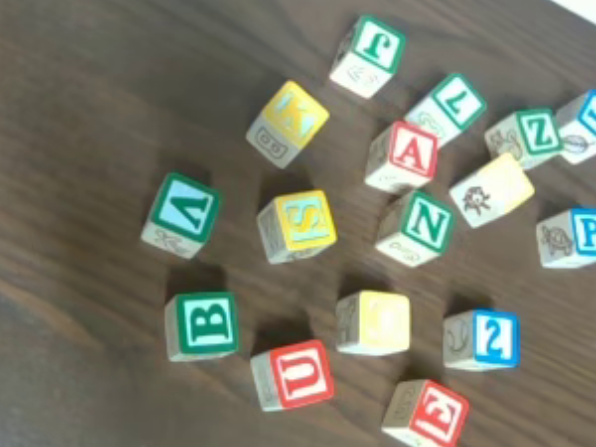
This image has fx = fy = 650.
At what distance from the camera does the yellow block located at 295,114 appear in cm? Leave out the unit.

35.5

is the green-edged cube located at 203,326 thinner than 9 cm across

yes

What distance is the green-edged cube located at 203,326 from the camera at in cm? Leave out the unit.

31.8

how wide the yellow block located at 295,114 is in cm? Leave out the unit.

2.9

